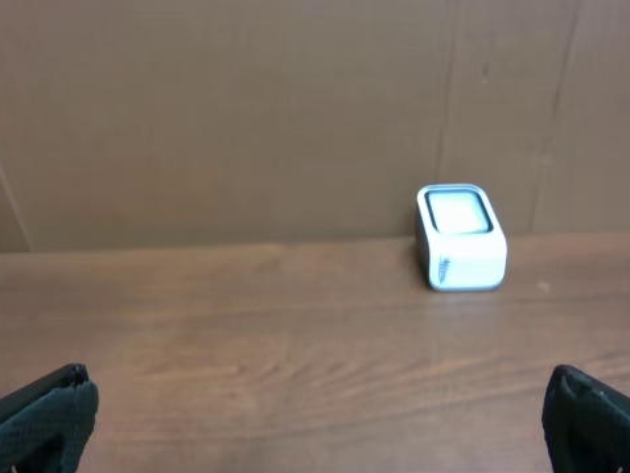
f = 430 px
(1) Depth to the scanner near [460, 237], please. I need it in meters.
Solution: 0.505m
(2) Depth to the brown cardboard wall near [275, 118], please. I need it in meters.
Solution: 0.574m
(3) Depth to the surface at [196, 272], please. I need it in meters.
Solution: 0.577m
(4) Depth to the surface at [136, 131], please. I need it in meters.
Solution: 0.586m
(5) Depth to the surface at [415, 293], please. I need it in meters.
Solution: 0.518m
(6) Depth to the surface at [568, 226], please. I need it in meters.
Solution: 0.644m
